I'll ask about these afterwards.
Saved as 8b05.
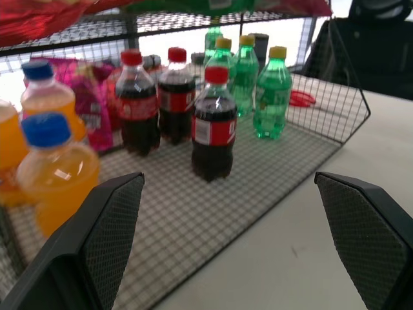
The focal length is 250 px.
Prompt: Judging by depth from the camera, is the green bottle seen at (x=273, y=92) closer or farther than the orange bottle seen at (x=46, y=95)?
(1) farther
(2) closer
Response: (1) farther

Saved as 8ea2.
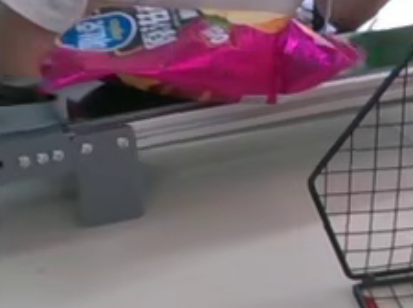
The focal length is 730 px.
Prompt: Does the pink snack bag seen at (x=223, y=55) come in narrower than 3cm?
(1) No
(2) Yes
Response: (1) No

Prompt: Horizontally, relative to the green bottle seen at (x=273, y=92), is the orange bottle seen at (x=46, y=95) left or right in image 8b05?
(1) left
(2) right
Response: (1) left

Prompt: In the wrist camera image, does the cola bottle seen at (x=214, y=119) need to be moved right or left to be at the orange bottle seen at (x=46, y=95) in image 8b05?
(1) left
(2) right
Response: (1) left

